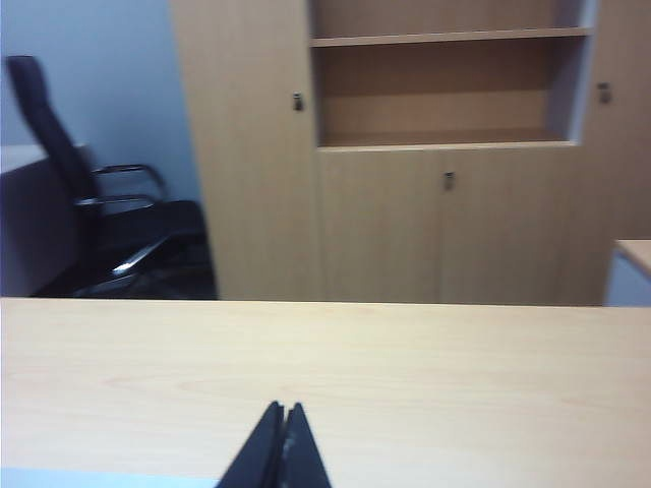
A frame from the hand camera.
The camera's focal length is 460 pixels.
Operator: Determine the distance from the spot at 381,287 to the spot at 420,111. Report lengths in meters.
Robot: I get 0.85 meters.
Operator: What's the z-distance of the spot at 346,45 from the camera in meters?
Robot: Estimated at 1.78 meters.
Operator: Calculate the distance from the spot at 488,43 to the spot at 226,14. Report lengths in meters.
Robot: 1.14 meters
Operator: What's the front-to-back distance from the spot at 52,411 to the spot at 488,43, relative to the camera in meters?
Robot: 1.48 meters behind.
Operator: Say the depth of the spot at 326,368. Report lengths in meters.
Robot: 0.63 meters, roughly.
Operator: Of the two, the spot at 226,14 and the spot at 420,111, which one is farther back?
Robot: Probably the spot at 420,111.
